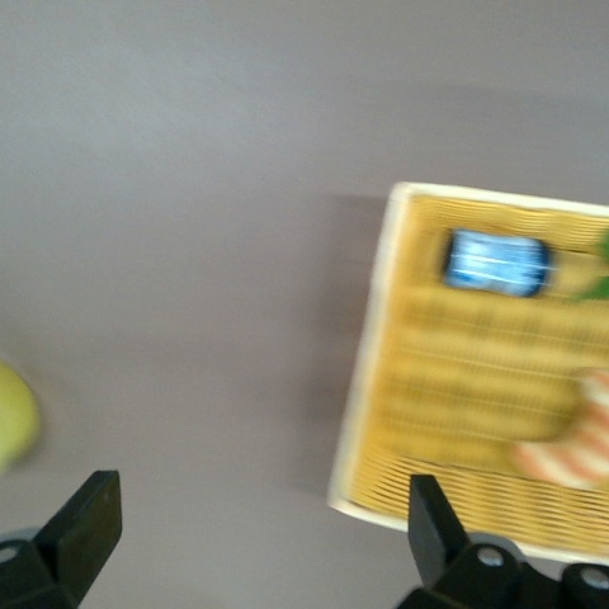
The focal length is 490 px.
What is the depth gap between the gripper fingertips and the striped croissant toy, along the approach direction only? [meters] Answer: 0.246 m
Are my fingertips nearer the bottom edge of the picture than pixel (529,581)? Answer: no
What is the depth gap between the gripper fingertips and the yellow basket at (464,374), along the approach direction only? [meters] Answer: 0.281 m
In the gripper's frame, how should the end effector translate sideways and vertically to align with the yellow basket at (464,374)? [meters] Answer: right 0.162 m, down 0.036 m
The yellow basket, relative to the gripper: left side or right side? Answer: right
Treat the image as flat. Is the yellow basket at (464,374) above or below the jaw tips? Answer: above
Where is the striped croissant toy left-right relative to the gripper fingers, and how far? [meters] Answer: right 0.272 m
